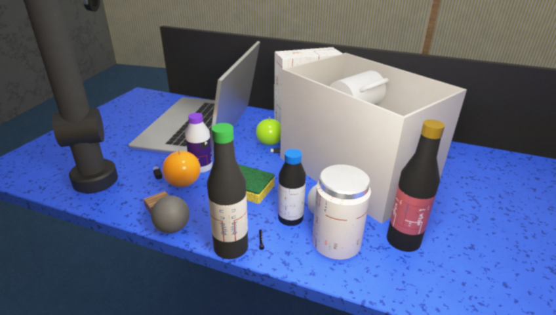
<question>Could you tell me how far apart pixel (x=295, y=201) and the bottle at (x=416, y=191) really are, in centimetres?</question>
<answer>The segment joining pixel (x=295, y=201) and the bottle at (x=416, y=191) has a length of 20 centimetres.</answer>
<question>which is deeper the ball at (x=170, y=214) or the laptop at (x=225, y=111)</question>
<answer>Of the ball at (x=170, y=214) and the laptop at (x=225, y=111), the one farther from the camera is the laptop.</answer>
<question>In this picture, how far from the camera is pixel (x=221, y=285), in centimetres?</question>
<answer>The depth of pixel (x=221, y=285) is 160 centimetres.</answer>
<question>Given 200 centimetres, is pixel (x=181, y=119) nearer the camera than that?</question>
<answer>yep</answer>
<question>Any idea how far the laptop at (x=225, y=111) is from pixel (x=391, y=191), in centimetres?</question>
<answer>The actual distance between the laptop at (x=225, y=111) and pixel (x=391, y=191) is close to 43 centimetres.</answer>
